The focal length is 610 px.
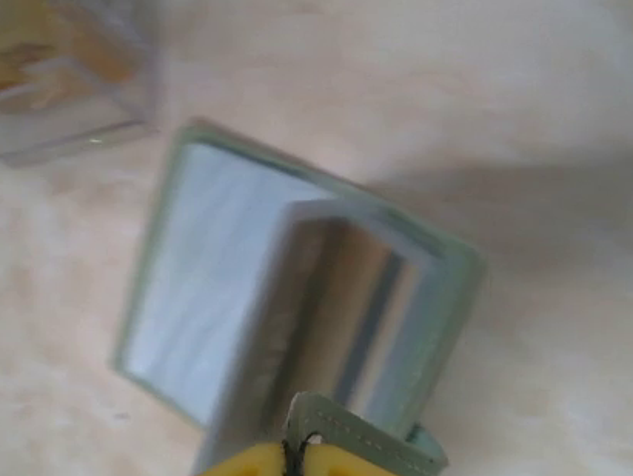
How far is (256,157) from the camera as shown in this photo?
220mm

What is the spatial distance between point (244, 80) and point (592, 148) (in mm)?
123

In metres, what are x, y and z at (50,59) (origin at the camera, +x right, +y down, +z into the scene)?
(-0.109, -0.073, 0.244)

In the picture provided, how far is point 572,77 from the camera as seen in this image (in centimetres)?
16.7

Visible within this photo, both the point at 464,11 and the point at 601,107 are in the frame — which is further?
the point at 464,11

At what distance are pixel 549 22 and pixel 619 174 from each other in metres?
0.05

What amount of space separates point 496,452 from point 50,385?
0.668 ft

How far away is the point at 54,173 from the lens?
0.922 feet

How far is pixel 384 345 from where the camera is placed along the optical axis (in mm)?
176

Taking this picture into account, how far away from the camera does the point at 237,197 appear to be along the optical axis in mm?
217

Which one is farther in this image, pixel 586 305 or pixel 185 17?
pixel 185 17

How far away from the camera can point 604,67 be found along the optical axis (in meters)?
0.16

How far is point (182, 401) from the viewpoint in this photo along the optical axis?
22.6 cm

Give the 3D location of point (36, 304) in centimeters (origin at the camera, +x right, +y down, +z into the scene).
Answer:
(-13.4, 3.2, 28.3)

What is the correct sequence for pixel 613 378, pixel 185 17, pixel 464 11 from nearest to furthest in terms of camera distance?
pixel 613 378, pixel 464 11, pixel 185 17

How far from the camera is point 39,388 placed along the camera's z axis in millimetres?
279

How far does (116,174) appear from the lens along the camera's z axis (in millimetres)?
259

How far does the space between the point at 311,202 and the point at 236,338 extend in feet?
0.18

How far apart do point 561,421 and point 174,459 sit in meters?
0.14

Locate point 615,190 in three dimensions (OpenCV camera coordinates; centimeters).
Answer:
(7.8, -1.2, 16.1)

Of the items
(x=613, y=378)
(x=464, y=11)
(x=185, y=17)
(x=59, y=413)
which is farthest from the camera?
(x=59, y=413)

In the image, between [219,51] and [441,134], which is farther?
[219,51]

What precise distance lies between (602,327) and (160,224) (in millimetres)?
162
